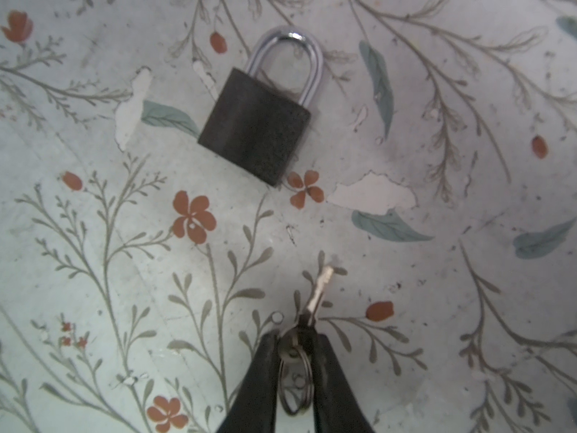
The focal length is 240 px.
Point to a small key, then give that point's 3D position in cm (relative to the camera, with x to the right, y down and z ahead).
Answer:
(317, 294), at (1.2, 2.9, 9.7)

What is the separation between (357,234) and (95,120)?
0.112m

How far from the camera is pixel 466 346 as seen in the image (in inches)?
3.74

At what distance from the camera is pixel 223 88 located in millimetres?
84

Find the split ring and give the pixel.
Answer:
[294, 389]

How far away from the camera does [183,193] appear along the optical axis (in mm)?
98

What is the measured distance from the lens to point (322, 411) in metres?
0.067

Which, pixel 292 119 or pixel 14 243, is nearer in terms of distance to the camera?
pixel 292 119

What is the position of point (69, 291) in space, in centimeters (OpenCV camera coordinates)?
(-9.0, 2.8, 10.3)

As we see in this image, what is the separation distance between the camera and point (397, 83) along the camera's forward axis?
90 mm

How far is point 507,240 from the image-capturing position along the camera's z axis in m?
0.092

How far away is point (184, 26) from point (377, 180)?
9.4 cm

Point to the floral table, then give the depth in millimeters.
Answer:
[475,232], 92 millimeters

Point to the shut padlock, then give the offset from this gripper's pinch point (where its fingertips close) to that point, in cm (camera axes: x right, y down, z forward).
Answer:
(255, 125), offset (-1.3, -7.7, -1.4)

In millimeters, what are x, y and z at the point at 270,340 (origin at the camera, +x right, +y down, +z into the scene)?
(-6, 42, 89)

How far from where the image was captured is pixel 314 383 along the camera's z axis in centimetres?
8.6

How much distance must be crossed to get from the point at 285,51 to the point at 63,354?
0.146m

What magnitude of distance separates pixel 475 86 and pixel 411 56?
0.087 ft

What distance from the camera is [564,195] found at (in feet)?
0.293
